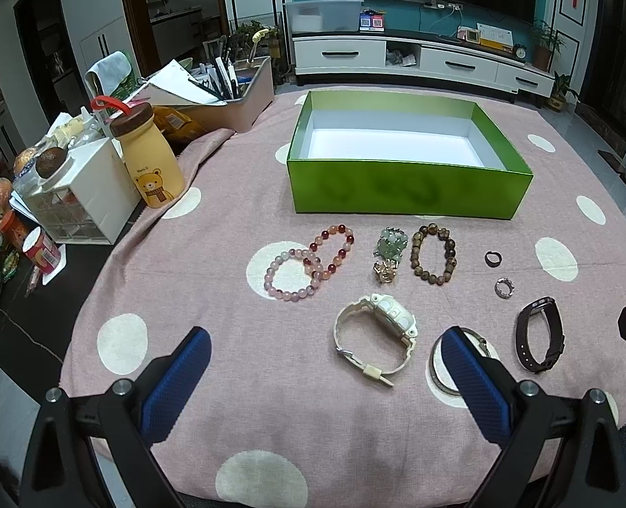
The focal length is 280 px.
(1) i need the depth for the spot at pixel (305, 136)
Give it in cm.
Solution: Approximately 37.0 cm
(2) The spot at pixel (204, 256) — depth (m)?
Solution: Approximately 0.297 m
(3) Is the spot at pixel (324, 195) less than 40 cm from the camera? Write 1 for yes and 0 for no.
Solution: 1
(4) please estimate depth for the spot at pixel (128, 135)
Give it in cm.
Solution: Approximately 27.0 cm
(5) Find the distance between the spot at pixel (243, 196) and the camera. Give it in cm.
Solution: Approximately 35.3 cm
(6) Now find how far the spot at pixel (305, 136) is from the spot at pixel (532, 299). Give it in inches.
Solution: Approximately 13.8 in
